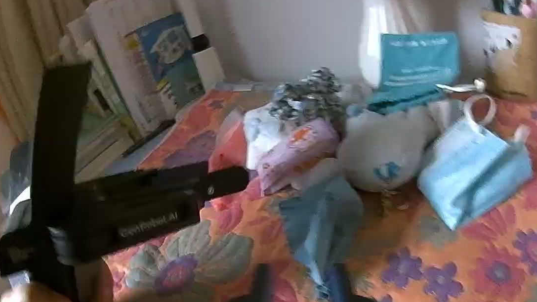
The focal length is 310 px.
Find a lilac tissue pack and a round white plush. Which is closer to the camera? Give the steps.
Lilac tissue pack: at (294, 151), depth ≈ 27.4 cm
Round white plush: at (384, 155), depth ≈ 21.0 cm
Compare the depths: 21.0 < 27.4
Answer: round white plush
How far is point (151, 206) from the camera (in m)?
0.142
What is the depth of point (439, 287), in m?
0.171
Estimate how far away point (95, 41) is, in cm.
42.1
